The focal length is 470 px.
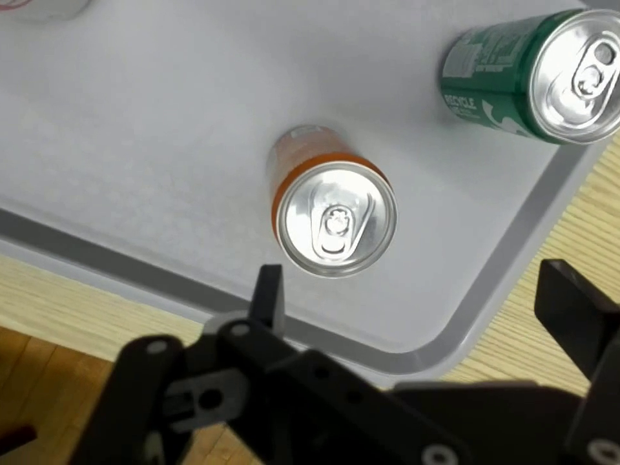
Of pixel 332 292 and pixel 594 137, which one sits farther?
pixel 332 292

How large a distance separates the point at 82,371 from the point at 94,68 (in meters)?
1.076

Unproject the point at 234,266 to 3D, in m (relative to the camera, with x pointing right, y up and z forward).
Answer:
(-0.051, -0.023, 0.318)

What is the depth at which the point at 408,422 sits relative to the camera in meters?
0.075

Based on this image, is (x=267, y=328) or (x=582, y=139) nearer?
(x=267, y=328)

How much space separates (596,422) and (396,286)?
0.871ft

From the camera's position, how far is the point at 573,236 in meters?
0.340

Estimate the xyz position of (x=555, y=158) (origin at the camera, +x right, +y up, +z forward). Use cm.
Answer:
(16.6, 5.0, 31.5)

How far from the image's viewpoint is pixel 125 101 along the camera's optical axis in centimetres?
27.5

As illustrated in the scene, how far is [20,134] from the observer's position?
0.903 ft

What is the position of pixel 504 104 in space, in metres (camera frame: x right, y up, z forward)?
(0.089, 0.058, 0.212)

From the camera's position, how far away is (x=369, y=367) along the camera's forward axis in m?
0.342

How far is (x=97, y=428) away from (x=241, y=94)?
230mm

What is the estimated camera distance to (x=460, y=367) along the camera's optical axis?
372 mm

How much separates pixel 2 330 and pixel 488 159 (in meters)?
1.173

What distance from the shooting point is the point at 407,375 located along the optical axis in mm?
347

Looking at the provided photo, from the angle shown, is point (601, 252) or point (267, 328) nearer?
point (267, 328)

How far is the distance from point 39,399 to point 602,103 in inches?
52.52

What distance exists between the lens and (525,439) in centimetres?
7.9

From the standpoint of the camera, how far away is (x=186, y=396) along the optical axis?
0.101m

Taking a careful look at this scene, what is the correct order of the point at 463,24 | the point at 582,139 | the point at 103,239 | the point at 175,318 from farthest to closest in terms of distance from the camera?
the point at 175,318 > the point at 103,239 > the point at 463,24 > the point at 582,139

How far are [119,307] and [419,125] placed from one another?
0.232 m

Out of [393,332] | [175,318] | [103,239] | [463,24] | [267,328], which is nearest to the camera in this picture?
[267,328]
